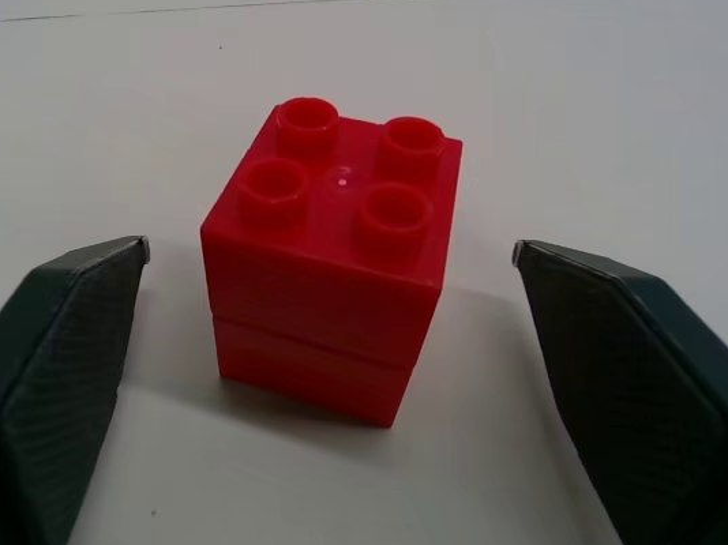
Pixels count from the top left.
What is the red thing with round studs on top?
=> Stacked toy building bricks
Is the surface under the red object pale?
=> Yes, it is
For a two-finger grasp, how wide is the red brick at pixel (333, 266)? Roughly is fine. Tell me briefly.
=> About 3 cm.
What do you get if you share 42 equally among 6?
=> Sharing 42 equally among 6 gives 7 each.
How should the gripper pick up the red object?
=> Grip it firmly by opposite sides
